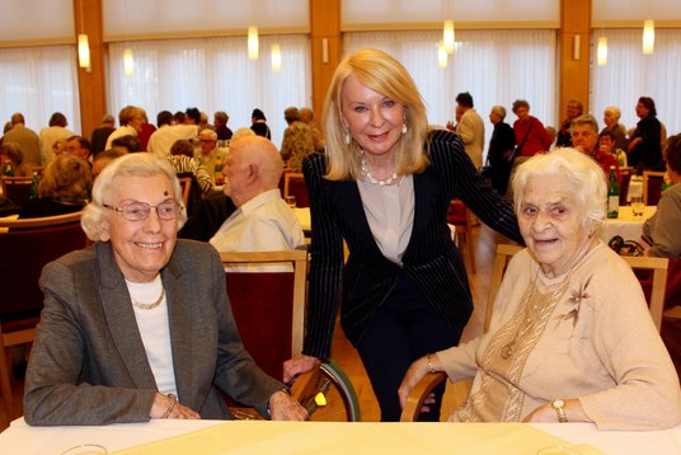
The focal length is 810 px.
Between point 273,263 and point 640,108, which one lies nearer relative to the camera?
point 273,263

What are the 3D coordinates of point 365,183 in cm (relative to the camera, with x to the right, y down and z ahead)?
(7, -13, 236)

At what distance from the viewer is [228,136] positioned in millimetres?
11844

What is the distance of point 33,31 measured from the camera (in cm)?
1381

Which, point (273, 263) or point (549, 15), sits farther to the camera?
point (549, 15)

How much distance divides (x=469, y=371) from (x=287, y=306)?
0.61m

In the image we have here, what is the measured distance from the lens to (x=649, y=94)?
1286 centimetres

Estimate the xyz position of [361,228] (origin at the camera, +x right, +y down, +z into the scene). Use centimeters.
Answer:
(6, 0, 231)

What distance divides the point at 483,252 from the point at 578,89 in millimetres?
5336

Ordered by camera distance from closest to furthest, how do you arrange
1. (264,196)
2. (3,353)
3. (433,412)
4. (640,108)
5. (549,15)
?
(433,412)
(264,196)
(3,353)
(640,108)
(549,15)

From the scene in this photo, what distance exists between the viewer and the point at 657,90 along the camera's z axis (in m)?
12.9

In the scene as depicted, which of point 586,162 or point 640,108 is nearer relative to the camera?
point 586,162

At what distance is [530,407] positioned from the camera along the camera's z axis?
1891mm

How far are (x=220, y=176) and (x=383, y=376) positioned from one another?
5245mm

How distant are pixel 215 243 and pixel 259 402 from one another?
1.31 m

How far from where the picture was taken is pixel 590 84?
1284cm

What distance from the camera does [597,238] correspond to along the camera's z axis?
1946 mm

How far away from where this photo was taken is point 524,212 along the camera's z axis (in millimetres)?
1967

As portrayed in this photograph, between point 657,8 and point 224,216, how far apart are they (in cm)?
1039

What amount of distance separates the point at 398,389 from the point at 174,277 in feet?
2.39

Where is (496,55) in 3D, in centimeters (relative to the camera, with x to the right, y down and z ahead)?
(248, -274, 1293)

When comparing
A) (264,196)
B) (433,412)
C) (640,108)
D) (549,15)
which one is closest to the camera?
(433,412)

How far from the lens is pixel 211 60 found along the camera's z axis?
13557 mm
